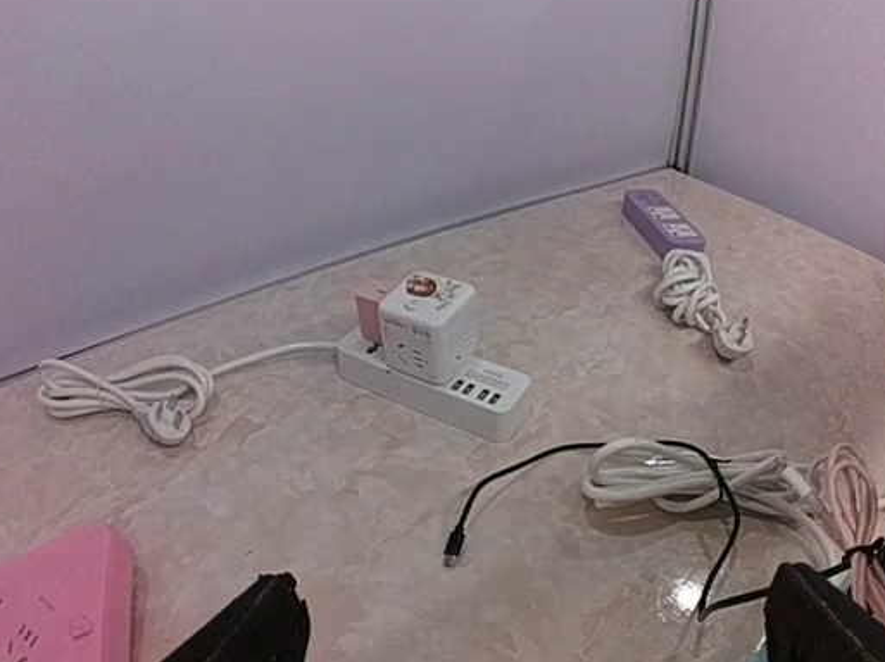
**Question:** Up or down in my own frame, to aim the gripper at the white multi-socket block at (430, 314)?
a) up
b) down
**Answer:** b)

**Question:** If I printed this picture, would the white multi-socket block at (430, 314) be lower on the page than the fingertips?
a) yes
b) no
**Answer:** b)

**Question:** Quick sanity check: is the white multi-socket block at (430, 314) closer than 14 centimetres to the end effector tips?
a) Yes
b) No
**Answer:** b)

